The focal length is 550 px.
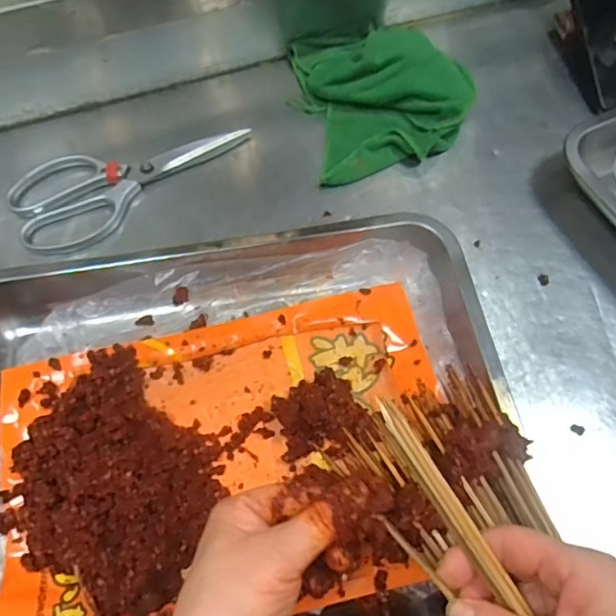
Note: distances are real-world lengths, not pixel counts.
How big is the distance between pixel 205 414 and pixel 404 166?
296mm

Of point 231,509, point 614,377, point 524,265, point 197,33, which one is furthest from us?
point 197,33

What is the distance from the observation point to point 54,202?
497mm

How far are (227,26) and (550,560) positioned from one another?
1.742 ft

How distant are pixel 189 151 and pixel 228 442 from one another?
0.920 ft

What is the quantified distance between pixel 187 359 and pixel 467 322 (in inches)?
8.46

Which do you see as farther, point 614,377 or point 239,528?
point 614,377

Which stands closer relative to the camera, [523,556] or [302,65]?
[523,556]

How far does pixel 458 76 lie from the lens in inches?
21.62

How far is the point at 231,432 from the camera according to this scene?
1.334ft

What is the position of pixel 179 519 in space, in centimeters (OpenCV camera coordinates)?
(-8.3, 13.8, 35.9)

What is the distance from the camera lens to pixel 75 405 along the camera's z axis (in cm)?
38.7

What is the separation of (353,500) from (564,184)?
1.259ft

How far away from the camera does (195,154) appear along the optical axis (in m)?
0.53

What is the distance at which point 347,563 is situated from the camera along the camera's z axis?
0.28 m

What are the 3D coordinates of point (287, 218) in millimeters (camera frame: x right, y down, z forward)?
(-18, -82, 505)

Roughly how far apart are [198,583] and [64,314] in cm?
24.5

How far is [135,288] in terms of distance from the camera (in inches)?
16.78

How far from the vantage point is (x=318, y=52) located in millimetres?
584

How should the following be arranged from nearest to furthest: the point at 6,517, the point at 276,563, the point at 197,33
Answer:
the point at 276,563
the point at 6,517
the point at 197,33

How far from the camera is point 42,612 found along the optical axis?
1.138 ft

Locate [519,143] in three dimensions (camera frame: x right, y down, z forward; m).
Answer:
(0.203, -0.157, 0.529)

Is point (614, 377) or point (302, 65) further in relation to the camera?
point (302, 65)
